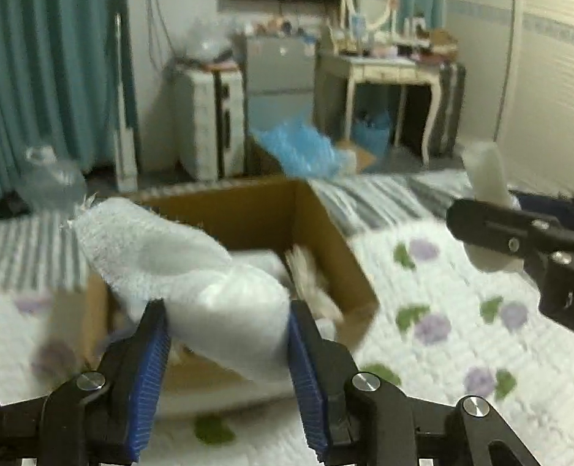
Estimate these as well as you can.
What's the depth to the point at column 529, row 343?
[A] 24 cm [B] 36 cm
[B] 36 cm
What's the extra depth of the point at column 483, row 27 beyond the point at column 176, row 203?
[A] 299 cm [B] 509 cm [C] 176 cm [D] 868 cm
[C] 176 cm
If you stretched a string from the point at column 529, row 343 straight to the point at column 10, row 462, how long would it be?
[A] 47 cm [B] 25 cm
[A] 47 cm
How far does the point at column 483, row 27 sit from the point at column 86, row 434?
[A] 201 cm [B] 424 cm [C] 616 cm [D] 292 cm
[D] 292 cm
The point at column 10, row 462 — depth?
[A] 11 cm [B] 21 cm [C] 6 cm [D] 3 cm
[C] 6 cm
